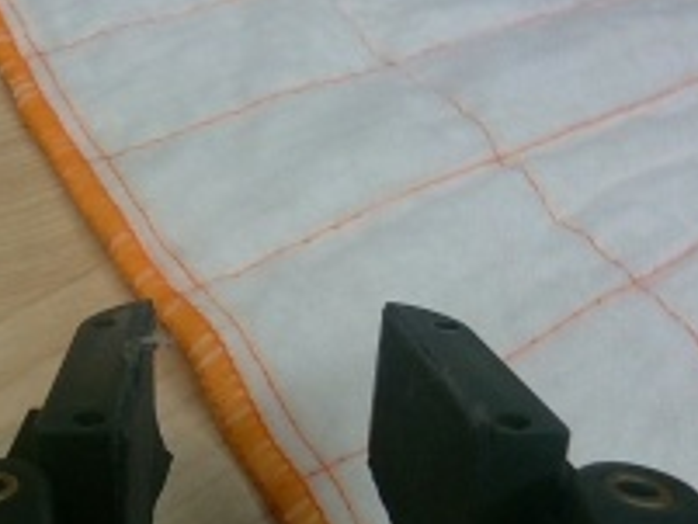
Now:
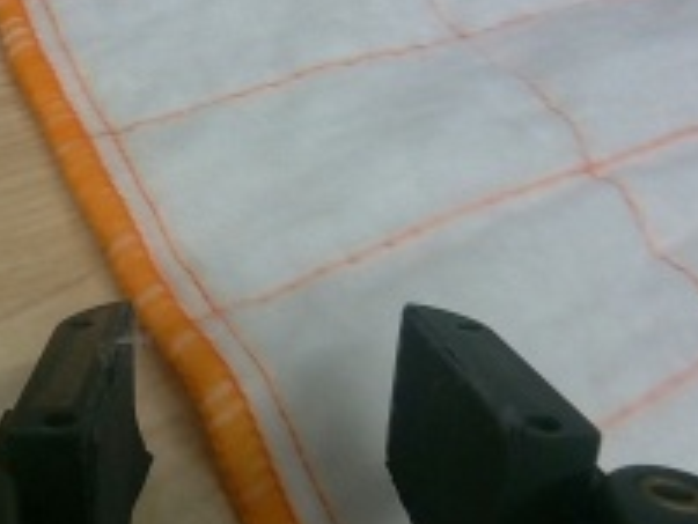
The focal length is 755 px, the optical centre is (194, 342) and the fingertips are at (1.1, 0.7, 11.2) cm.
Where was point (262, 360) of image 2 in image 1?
[236, 317]
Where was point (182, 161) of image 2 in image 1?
[164, 175]
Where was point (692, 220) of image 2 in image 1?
[585, 193]
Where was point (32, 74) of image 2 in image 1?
[39, 118]
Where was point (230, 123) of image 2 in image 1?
[202, 144]
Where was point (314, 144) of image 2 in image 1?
[271, 155]
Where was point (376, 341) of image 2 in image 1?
[328, 299]
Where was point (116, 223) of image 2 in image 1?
[113, 225]
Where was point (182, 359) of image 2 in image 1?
[172, 320]
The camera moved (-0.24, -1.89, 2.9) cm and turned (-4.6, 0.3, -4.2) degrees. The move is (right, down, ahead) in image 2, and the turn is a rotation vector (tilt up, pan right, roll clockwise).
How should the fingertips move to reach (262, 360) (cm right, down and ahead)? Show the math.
Match in image 1: (236, 317)
Lens distortion: small
With the camera's turn undone = (236, 317) rotated by (4.6, -0.3, 4.2) degrees = (236, 259)
Shift in y = 259 − 360 = -101 px
Pixels from centre = 259 − 342 = -83 px
Depth = (focal length × move down − pixels from centre × move ahead) ÷ shift = (755 × (-1.89) − (-83) × 2.9) ÷ (-101) = (-1426.95 − (-240.7)) ÷ (-101) = -1186.25 ÷ (-101) = 11.7 cm
Right of the camera = (x − centre x) × depth ÷ focal length = (262 − 194) × 11.7 ÷ 755 = 1.1 cm
Down from the camera = (y − centre y) × depth ÷ focal length = (360 − 342) × 11.7 ÷ 755 = 0.3 cm
Offset = (right, down, depth) − fingertips = (1.1, 0.3, 11.7) − (1.1, 0.7, 11.2) = (0.0, -0.4, 0.5) cm
Would closing now pinch that exact spot? maybe
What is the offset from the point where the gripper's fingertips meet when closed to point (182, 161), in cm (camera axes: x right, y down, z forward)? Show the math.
Match in image 1: (164, 175)
Lens distortion: small
With the camera's turn undone = (164, 175) rotated by (4.6, -0.3, 4.2) degrees = (174, 108)
Shift in y = 108 − 161 = -53 px
Pixels from centre = 108 − 342 = -234 px
Depth = (focal length × move down − pixels from centre × move ahead) ÷ shift = (755 × (-1.89) − (-234) × 2.9) ÷ (-53) = (-1426.95 − (-678.6)) ÷ (-53) = -748.35 ÷ (-53) = 14.1 cm
Right of the camera = (x − centre x) × depth ÷ focal length = (182 − 194) × 14.1 ÷ 755 = -0.2 cm
Down from the camera = (y − centre y) × depth ÷ focal length = (161 − 342) × 14.1 ÷ 755 = -3.4 cm
Offset = (right, down, depth) − fingertips = (-0.2, -3.4, 14.1) − (1.1, 0.7, 11.2) = (-1.3, -4.1, 2.9) cm
Would closing now pinch that exact spot? no
